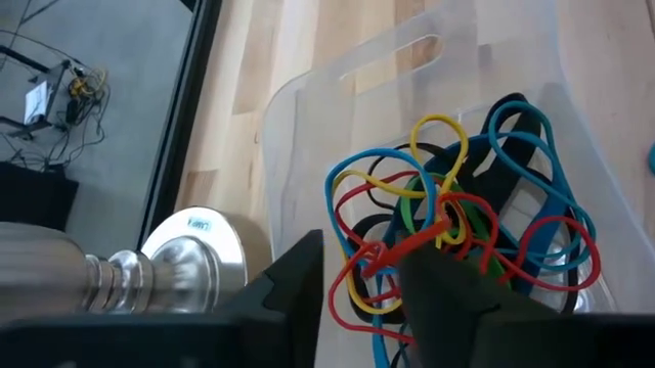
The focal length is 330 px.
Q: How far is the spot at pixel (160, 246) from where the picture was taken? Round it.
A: 25 cm.
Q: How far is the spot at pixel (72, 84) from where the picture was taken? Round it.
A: 253 cm.
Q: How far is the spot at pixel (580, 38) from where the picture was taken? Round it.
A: 19 cm.
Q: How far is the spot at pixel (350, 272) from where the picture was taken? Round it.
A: 16 cm.
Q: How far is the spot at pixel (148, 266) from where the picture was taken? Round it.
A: 21 cm.
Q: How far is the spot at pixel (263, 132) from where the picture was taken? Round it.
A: 29 cm.
